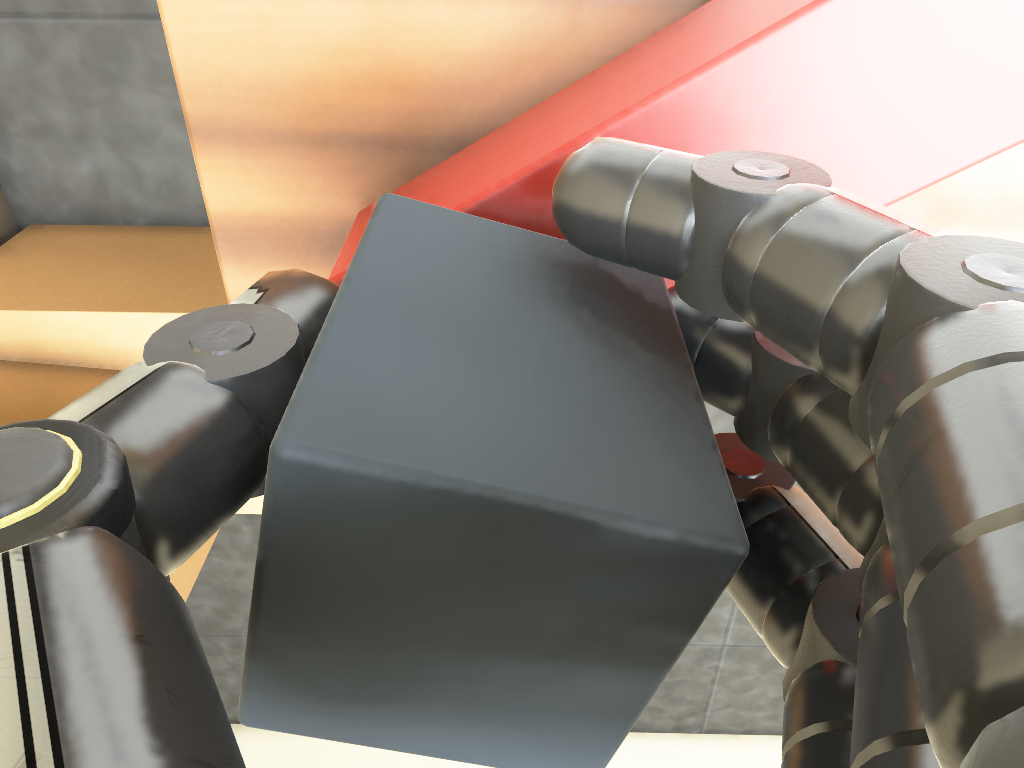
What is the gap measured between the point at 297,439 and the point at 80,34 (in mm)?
1080

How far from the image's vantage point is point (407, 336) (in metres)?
0.110

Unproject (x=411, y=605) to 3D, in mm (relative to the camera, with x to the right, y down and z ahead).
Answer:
(-13, 29, 100)

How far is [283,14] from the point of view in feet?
0.635

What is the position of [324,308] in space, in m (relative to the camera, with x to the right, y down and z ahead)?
(-0.036, -0.015, 0.145)

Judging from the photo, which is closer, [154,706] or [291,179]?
[154,706]

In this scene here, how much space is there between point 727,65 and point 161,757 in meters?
0.151

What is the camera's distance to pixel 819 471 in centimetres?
11.9

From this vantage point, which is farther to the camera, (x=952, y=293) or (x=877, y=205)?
(x=877, y=205)

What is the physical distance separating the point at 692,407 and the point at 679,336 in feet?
0.072

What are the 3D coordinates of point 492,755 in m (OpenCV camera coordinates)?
(-0.003, 0.059, 0.121)

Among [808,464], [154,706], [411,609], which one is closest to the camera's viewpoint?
[154,706]

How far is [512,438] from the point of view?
0.319 ft

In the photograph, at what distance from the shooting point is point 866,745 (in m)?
0.080

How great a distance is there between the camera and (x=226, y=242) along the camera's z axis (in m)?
0.230

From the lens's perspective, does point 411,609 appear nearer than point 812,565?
Yes

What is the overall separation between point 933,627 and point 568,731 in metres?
0.072

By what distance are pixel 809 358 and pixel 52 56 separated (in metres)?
1.123

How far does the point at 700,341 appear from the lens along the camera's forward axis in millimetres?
144

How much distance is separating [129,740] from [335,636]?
3.6 centimetres

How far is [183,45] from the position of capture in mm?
198

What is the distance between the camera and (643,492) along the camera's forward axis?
0.314 ft

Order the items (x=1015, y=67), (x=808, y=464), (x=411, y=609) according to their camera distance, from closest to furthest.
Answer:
(x=411, y=609), (x=808, y=464), (x=1015, y=67)
